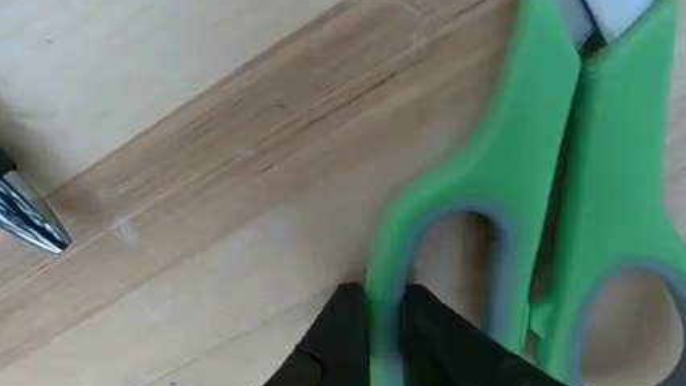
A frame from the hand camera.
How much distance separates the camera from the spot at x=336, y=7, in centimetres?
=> 8.8 cm
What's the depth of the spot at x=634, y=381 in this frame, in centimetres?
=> 12.2 cm
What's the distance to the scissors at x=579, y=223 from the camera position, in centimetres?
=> 9.7 cm
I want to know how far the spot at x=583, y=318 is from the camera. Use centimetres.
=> 10.4 cm
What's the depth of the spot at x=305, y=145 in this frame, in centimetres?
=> 9.7 cm
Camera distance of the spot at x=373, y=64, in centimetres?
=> 9.2 cm
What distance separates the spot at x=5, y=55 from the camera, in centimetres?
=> 8.8 cm
